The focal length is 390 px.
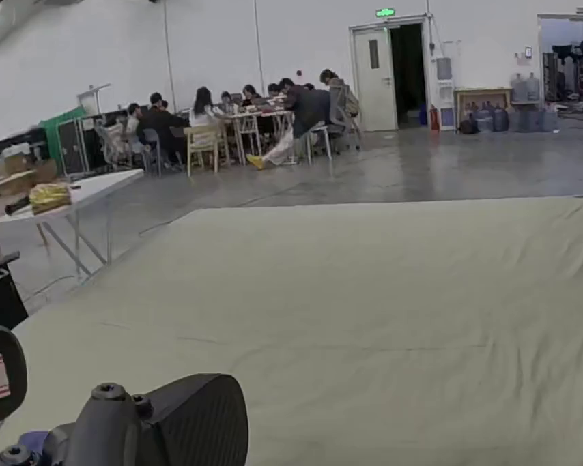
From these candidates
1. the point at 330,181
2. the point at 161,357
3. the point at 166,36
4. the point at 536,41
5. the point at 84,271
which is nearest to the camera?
the point at 161,357

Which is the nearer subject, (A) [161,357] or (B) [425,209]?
(A) [161,357]

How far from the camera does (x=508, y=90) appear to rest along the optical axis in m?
5.411

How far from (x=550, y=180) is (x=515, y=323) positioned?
3.326m

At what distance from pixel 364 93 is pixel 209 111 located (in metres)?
3.142

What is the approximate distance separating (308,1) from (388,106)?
8.660 feet

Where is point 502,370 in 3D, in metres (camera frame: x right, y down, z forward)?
(0.326, 0.235, 0.541)

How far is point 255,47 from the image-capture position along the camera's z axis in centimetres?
747.1

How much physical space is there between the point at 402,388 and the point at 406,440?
0.356 ft

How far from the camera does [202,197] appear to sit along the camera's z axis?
4511 mm

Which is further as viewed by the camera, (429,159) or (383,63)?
(383,63)

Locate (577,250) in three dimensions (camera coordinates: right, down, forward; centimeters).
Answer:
(72.0, 6.0, 80.2)

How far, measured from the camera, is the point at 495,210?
1.182m

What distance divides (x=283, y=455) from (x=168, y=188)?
5.184 m

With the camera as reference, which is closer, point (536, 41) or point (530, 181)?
point (530, 181)

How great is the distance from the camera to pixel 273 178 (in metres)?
4.842

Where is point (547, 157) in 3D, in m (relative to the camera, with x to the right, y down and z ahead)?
(3.046, -0.912, 3.893)

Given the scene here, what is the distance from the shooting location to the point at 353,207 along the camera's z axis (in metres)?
1.502

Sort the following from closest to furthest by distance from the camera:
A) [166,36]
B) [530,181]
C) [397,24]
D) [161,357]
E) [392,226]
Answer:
[161,357]
[392,226]
[530,181]
[397,24]
[166,36]

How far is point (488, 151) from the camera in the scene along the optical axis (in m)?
4.577

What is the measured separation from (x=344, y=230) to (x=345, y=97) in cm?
461.8

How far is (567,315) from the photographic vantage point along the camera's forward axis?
60.0 cm

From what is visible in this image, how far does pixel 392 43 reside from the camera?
6561 mm
